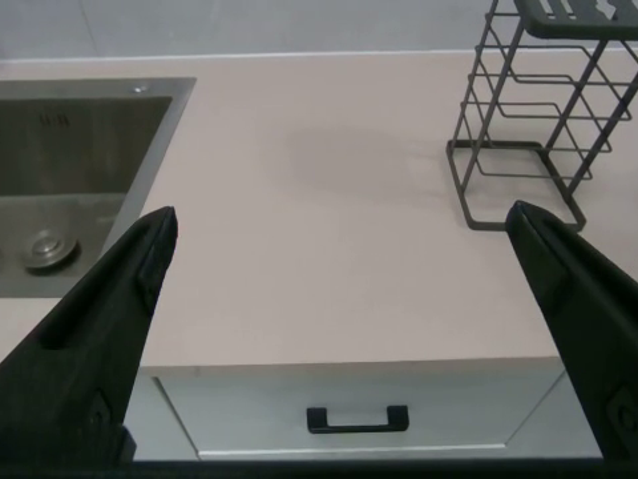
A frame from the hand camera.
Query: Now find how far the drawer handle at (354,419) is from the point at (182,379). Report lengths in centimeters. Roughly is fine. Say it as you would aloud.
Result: seventeen centimetres
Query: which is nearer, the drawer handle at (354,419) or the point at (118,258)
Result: the point at (118,258)
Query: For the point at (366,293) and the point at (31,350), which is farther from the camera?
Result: the point at (366,293)
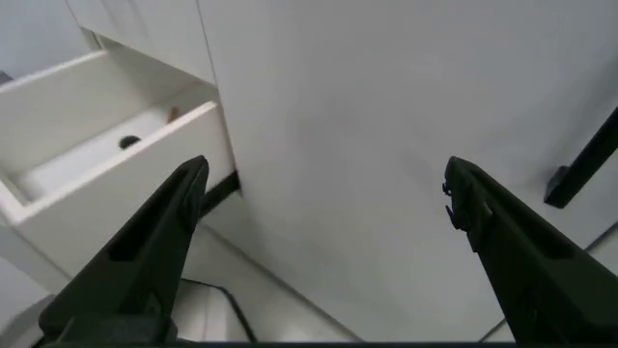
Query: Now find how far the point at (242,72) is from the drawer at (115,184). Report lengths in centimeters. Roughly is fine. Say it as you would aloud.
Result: twenty centimetres
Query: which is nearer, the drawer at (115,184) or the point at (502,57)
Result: the point at (502,57)
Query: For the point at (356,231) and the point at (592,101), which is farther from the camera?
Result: the point at (356,231)
